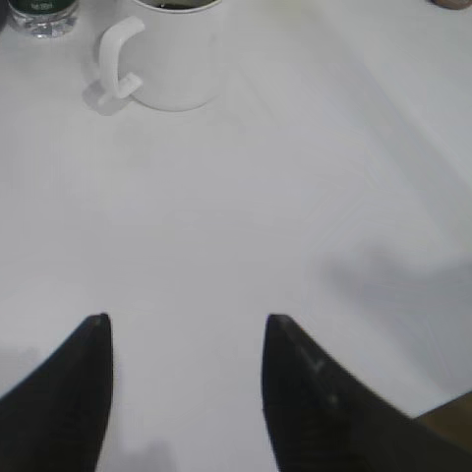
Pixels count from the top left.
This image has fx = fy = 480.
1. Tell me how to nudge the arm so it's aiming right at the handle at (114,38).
Left 4.4 cm, up 6.9 cm
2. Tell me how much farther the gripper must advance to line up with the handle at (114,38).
24.1 cm
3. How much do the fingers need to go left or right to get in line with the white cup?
Left 0.9 cm
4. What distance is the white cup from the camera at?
33.8 cm
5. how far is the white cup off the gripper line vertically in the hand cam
Up 5.9 cm
